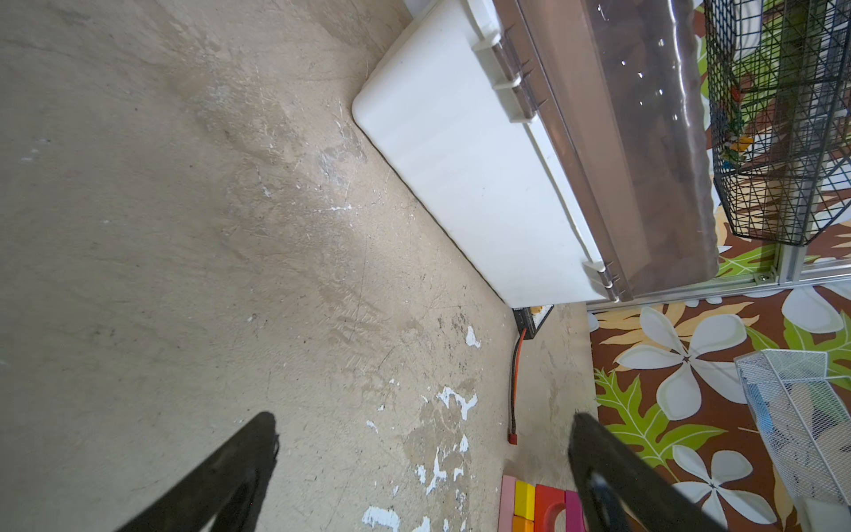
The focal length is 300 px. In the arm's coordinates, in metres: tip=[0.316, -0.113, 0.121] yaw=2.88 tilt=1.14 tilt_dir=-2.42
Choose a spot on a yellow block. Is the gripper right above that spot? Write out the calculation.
Yellow block: pixel (524, 492)
Where the gripper would land: (260, 419)
Gap right in the image: about 0.266 m
Gap up in the image: about -0.076 m
Image right, in the arm's axes = (cos(yaw), sin(yaw)) = (cos(2.88), sin(2.88)) = (-0.966, 0.259)
Image up, in the arm's axes = (-sin(yaw), cos(yaw)) = (-0.259, -0.966)
Move = gap right * image right + gap up * image up = 0.266 * (-0.966, 0.259) + (-0.076) * (-0.259, -0.966) = (-0.237, 0.142) m
New position = tip + move = (0.316, -0.113) + (-0.237, 0.142) = (0.079, 0.029) m
Distance to move = sqrt((-0.237)^2 + 0.142^2) = 0.276 m
Lined up (within 0.02 m)? 0.276 >= 0.02, so no
